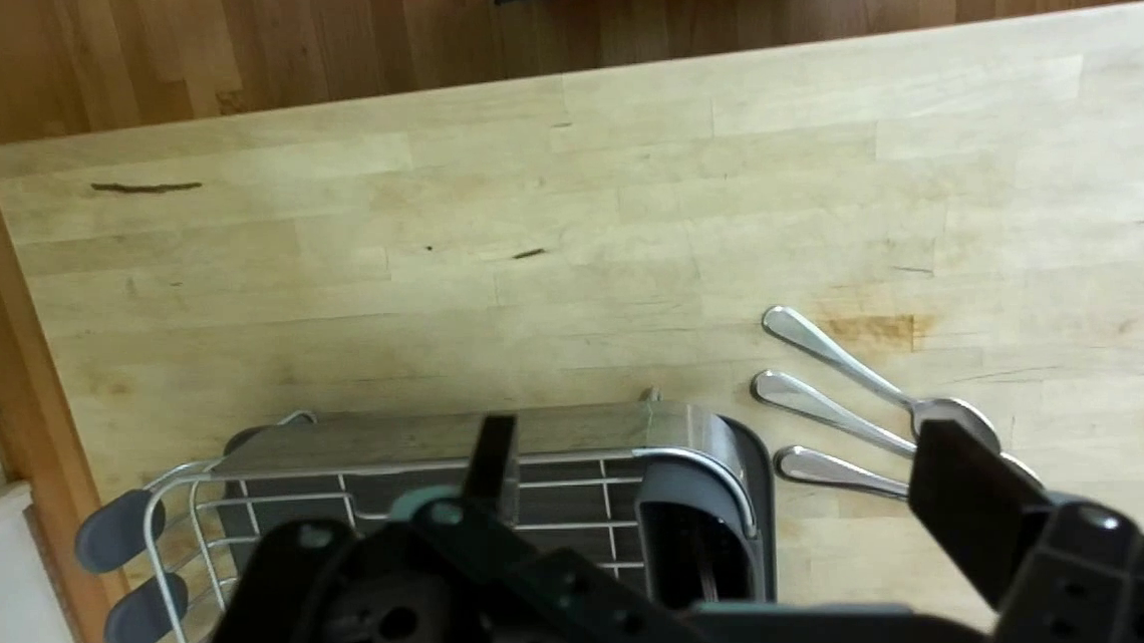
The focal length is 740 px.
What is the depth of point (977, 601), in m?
0.503
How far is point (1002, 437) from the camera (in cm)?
46.4
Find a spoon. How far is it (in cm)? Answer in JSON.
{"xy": [784, 322], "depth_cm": 46.1}
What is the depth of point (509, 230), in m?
0.470
